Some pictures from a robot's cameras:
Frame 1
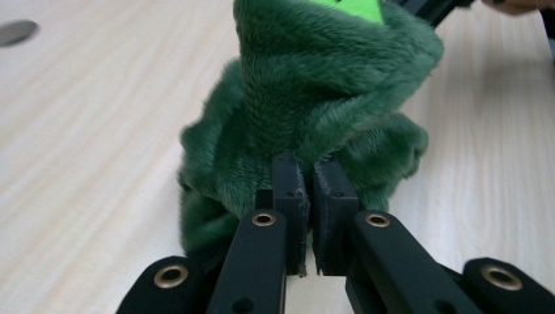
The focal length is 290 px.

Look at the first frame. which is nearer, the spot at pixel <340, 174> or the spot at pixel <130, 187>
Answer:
spot at pixel <340, 174>
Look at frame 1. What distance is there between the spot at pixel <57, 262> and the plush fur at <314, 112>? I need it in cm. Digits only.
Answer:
17.2
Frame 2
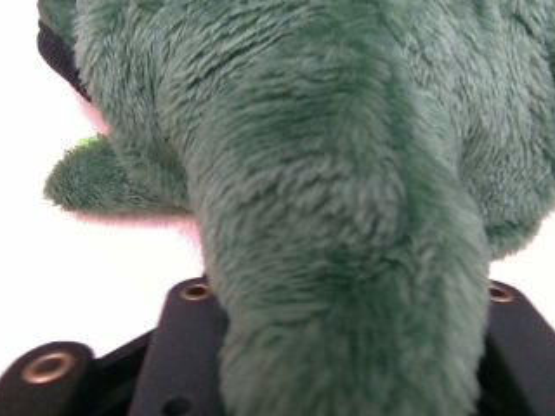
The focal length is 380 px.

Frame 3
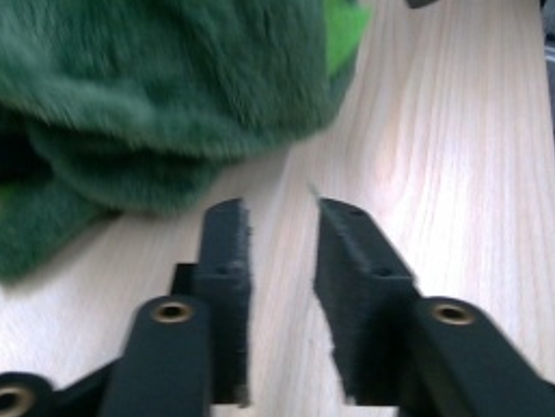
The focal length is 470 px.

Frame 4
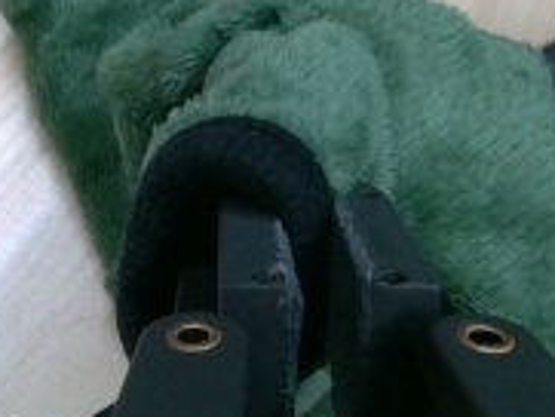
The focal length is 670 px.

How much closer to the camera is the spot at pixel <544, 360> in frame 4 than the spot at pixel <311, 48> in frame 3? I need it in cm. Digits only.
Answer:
6.6
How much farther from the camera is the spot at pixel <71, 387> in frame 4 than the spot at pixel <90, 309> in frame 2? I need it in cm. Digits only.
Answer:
6.3
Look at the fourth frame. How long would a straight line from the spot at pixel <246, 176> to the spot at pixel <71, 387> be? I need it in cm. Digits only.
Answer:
10.1
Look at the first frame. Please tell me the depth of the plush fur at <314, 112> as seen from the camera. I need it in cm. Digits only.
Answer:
9.9
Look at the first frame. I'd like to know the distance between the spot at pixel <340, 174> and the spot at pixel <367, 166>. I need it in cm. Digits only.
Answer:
3.0
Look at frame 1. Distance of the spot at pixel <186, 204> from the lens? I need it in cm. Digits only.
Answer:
15.5
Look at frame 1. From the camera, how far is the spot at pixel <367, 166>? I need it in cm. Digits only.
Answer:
11.5
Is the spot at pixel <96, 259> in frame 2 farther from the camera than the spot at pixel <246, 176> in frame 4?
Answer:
Yep
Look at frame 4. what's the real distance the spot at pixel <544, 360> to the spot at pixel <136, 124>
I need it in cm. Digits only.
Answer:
12.0
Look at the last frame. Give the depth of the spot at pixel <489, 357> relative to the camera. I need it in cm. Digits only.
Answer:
6.9
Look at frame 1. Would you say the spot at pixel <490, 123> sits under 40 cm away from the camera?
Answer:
Yep
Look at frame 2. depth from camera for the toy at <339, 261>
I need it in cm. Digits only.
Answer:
6.5
